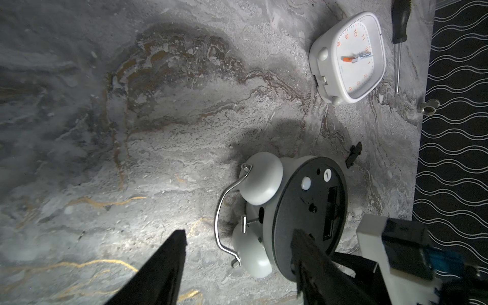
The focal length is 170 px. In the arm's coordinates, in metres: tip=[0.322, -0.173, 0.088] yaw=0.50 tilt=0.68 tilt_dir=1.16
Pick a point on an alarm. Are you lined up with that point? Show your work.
Alarm: at (346, 57)
Spot straight below the gripper: (195, 196)
Gap right in the picture: about 0.184 m
Gap up in the picture: about 0.142 m
Picture right, in the arm's axes = (cos(yaw), sin(yaw)) = (cos(0.50), sin(0.50)) = (0.878, 0.479)
Picture up, in the arm's axes = (-sin(yaw), cos(yaw)) = (-0.479, 0.878)
Move = gap right * picture right + gap up * picture up = 0.184 * (0.878, 0.479) + 0.142 * (-0.479, 0.878) = (0.094, 0.213) m
Target = tip + move = (0.322, -0.173) + (0.094, 0.213) = (0.416, 0.040) m
Length of the move = sqrt(0.094^2 + 0.213^2) = 0.233 m
Lined up (within 0.02 m)? 0.233 >= 0.02, so no
